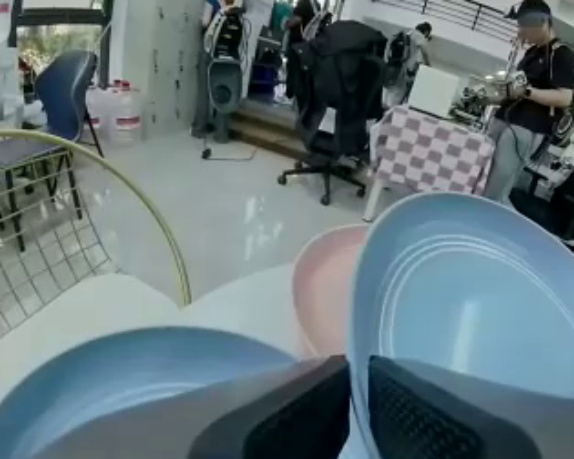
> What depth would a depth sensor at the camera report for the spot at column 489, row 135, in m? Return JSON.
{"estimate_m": 1.22}
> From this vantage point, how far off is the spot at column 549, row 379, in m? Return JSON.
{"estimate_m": 0.12}
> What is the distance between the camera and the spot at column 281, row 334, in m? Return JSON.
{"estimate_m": 0.24}
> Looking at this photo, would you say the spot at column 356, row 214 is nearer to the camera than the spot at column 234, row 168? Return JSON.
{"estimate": true}
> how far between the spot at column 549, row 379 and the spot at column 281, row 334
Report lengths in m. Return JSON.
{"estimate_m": 0.21}
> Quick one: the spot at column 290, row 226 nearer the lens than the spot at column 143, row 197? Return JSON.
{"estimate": false}
